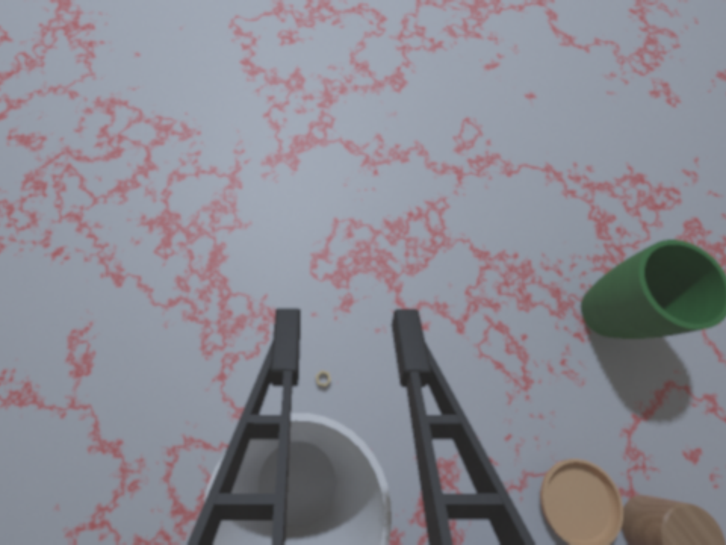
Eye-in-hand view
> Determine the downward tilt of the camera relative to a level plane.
69°
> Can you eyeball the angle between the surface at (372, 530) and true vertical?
7°
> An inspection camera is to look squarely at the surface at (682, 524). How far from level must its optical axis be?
90°
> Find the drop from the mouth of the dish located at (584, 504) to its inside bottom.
0.7 centimetres
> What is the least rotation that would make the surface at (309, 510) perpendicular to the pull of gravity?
0°
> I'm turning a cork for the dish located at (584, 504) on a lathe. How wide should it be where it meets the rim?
4.7 centimetres
